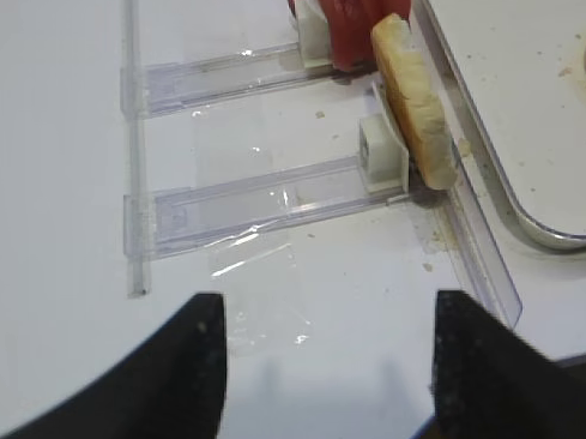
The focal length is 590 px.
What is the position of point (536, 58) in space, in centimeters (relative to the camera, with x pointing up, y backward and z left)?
(10.1, -35.8, -15.2)

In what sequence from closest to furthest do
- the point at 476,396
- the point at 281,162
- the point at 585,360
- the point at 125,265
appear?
the point at 476,396
the point at 585,360
the point at 125,265
the point at 281,162

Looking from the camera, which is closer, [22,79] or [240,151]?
[240,151]

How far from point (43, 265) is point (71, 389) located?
7.3 cm

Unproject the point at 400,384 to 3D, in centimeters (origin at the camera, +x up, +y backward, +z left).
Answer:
(-7.6, -27.1, -5.0)

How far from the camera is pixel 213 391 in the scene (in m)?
0.111

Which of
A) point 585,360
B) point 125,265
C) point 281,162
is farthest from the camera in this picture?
point 281,162

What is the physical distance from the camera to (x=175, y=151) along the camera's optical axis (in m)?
0.357

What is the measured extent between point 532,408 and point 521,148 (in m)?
0.278

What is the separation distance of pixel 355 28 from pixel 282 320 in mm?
169

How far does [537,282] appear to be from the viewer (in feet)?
0.943

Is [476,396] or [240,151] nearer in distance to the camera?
[476,396]

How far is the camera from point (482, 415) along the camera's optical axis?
89 mm

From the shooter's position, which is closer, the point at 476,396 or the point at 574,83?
the point at 476,396

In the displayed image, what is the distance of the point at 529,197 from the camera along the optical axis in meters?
0.309

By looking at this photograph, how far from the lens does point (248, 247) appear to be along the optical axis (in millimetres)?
317

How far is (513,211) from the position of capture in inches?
12.09

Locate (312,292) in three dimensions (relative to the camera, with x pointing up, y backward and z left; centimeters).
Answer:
(-3.7, -30.0, -1.0)

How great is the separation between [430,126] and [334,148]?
0.329 ft

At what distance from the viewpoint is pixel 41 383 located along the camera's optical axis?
293mm

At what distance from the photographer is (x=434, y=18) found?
37.6 centimetres

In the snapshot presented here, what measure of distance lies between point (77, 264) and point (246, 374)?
11.3 cm

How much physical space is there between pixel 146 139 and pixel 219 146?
0.046 m
